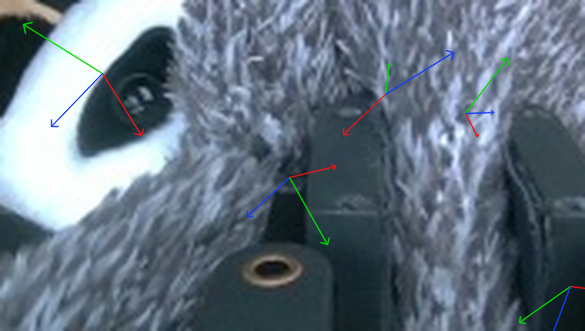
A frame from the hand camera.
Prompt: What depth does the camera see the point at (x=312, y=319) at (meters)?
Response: 0.064 m

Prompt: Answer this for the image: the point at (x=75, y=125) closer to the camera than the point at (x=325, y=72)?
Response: no

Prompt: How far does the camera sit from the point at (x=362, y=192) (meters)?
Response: 0.078 m

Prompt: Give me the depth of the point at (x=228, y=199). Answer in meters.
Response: 0.092 m

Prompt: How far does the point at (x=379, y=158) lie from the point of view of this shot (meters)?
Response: 0.084 m

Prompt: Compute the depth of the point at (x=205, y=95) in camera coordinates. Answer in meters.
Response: 0.096 m

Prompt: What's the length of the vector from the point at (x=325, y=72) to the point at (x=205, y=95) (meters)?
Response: 0.016 m

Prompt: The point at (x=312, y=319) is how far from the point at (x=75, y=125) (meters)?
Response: 0.091 m

